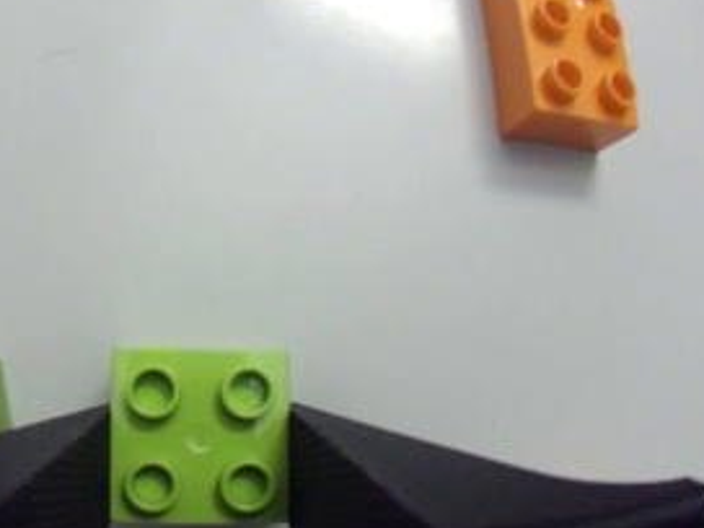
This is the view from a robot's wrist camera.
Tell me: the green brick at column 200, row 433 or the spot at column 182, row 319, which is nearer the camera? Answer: The green brick at column 200, row 433
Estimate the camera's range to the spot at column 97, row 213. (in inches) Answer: 4.6 inches
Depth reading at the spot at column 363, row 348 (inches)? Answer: 5.0 inches
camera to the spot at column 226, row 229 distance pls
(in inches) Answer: 4.8 inches
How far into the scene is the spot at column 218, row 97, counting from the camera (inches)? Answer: 5.0 inches
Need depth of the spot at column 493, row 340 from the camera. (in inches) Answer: 5.2 inches
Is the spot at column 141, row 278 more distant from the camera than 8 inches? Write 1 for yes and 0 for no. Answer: 0
